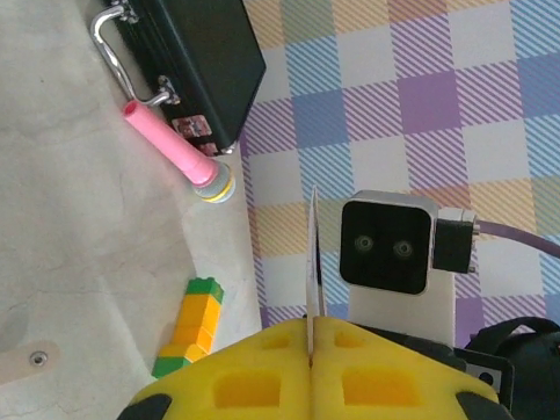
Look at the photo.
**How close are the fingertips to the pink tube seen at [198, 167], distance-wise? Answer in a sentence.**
The distance from the fingertips to the pink tube seen at [198, 167] is 45.0 centimetres.

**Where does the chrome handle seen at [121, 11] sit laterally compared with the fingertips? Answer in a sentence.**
The off-center distance of the chrome handle seen at [121, 11] from the gripper centerline is 17.5 centimetres to the left.

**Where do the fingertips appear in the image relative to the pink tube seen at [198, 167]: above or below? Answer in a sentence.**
In the image, the fingertips are below the pink tube seen at [198, 167].

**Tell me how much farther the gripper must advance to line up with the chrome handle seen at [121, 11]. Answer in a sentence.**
The remaining forward travel before the fingers are even with the chrome handle seen at [121, 11] is 38.4 centimetres.

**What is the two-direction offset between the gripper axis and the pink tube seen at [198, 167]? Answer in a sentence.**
It's 12.3 centimetres to the left and 15.3 centimetres down in the gripper's frame.

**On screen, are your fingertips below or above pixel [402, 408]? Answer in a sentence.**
In the 2D image, the fingertips are above pixel [402, 408].

